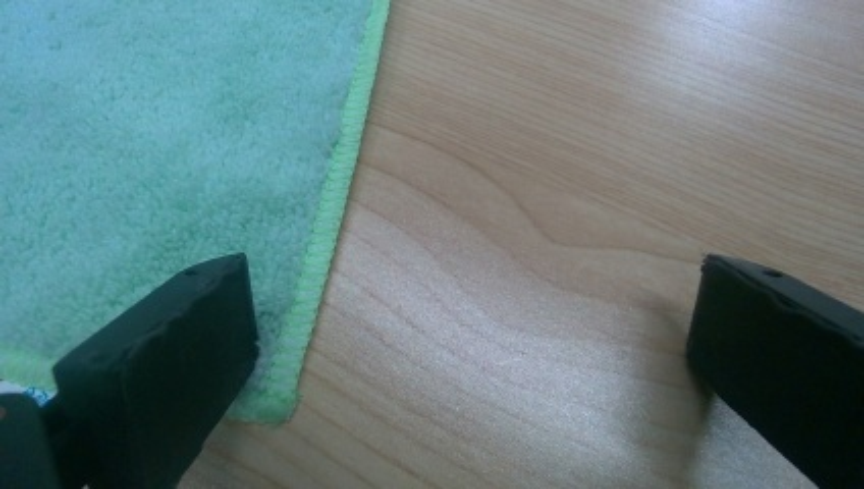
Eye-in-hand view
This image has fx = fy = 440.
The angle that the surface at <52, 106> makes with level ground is 1°.
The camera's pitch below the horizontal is 64°.
